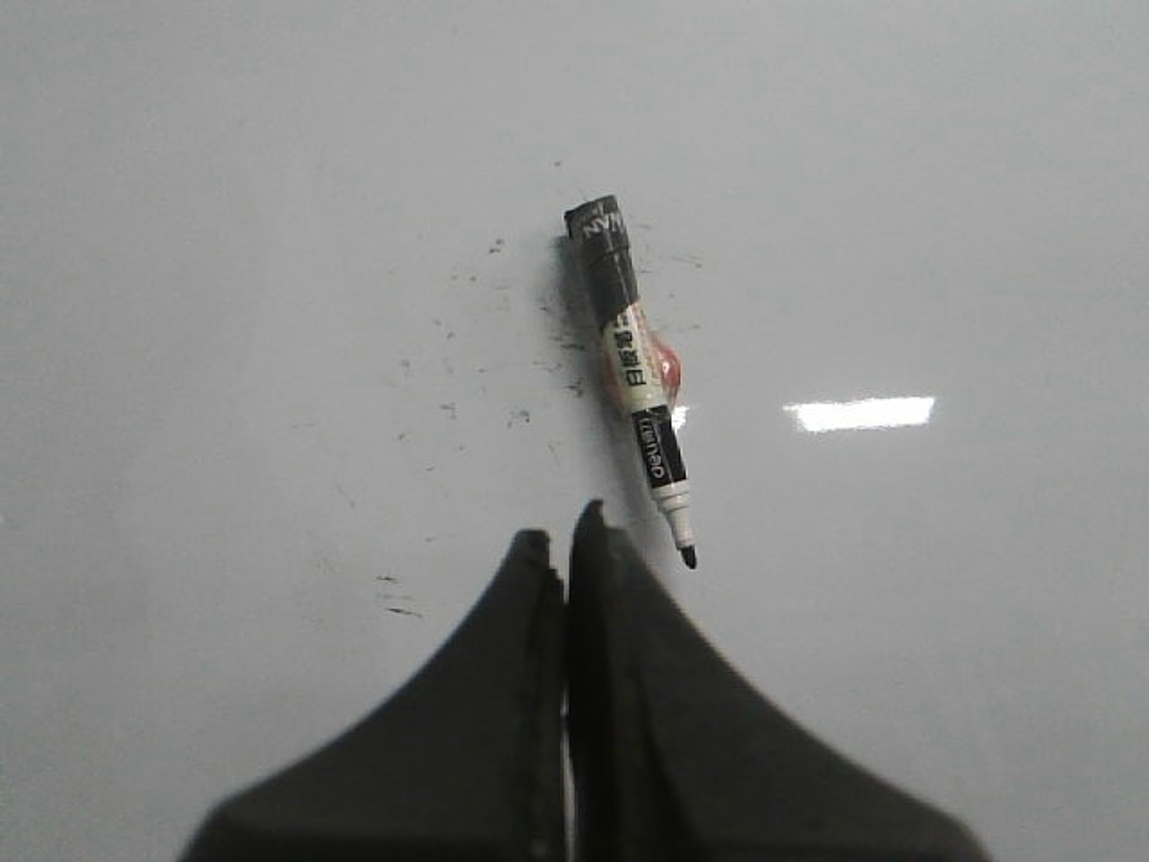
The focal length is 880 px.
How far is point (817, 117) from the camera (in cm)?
35.8
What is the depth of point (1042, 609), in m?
0.34
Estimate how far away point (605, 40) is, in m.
0.36
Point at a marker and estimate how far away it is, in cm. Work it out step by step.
Location: (596, 228)
Edges: (588, 203), (696, 555)
Size in the image = sqrt((696 - 588)**2 + (555 - 203)**2) = 368 px
True size ~ 13.7 cm
Depth = focal length * true size / size in the image = 880 * 13.7 / 368 = 32.8 cm
